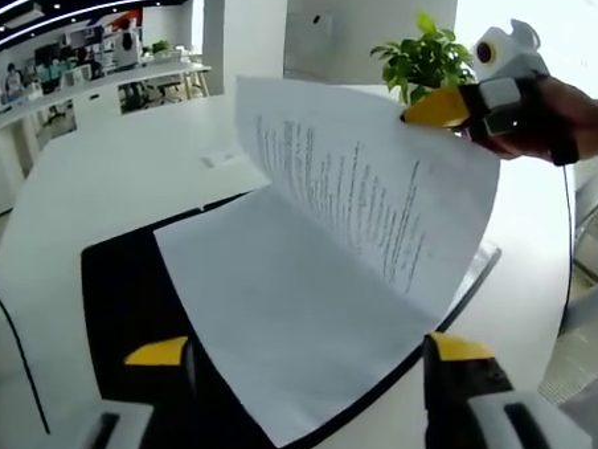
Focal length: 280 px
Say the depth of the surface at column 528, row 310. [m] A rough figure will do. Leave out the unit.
0.24
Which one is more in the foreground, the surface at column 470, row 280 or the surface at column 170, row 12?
surface at column 470, row 280
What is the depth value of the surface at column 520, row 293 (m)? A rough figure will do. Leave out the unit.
0.27
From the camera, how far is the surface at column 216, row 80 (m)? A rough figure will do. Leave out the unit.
2.60
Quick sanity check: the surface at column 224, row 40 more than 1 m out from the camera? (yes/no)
Yes
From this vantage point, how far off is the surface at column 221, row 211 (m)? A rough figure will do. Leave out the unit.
0.37
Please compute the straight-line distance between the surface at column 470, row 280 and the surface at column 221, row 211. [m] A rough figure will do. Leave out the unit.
0.33
